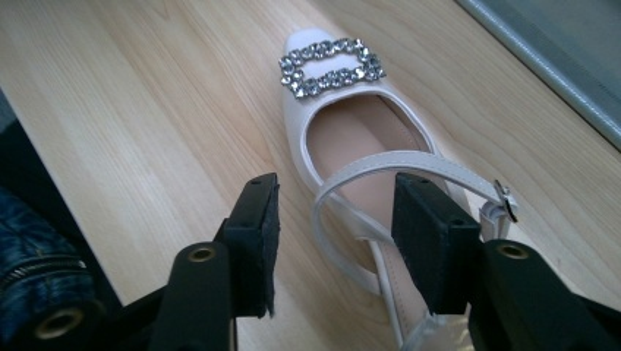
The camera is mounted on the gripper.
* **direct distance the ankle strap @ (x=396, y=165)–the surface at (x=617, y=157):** 194 millimeters
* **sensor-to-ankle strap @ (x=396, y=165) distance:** 112 millimeters
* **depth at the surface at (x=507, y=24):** 232 millimeters
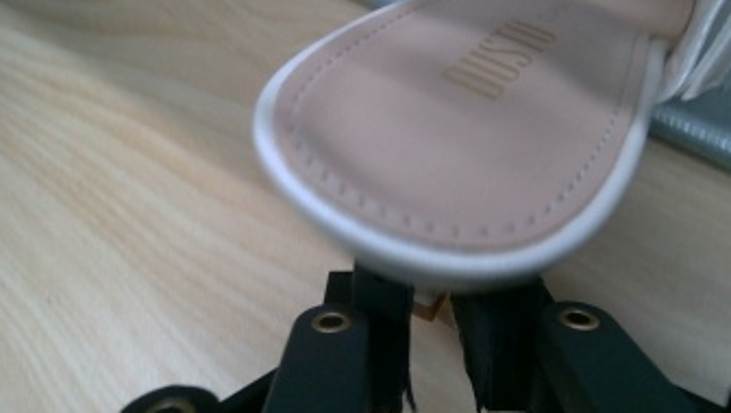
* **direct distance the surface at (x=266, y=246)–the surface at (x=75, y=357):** 65 millimeters
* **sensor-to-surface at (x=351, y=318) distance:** 73 millimeters
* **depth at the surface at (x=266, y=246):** 151 millimeters
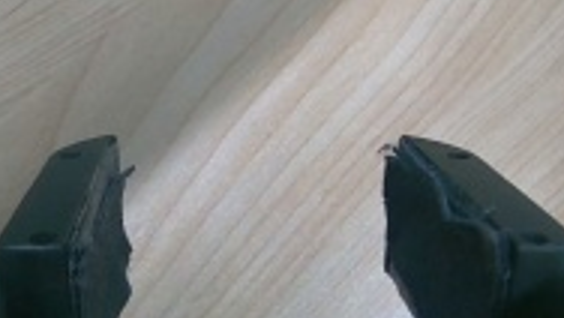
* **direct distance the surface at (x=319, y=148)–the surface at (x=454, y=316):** 93 millimeters
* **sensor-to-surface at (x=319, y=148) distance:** 180 millimeters
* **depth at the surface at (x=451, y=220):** 93 millimeters
